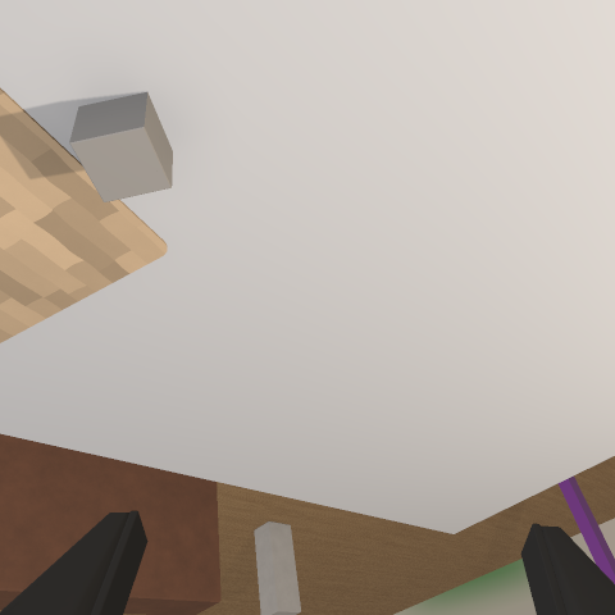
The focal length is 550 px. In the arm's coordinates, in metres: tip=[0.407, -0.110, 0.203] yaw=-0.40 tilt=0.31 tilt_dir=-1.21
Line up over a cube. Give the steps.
Cube: at (123, 146)
Where the gripper would land: (244, 17)
Error right in the picture: about -0.065 m
Error up in the picture: about -0.043 m
Picture right, in the arm's axes = (cos(yaw), sin(yaw)) = (cos(-0.40), sin(-0.40)) = (0.921, -0.389)
Picture up, in the arm's axes = (-sin(yaw), cos(yaw)) = (0.389, 0.921)
Move = error right * picture right + error up * picture up = -0.065 * (0.921, -0.389) + (-0.043) * (0.389, 0.921) = (-0.077, -0.014) m
New position = tip + move = (0.407, -0.110) + (-0.077, -0.014) = (0.330, -0.124) m
Distance to move = sqrt((-0.077)^2 + (-0.014)^2) = 0.078 m
Already lined up (within 0.02 m)? 0.078 >= 0.02, so no
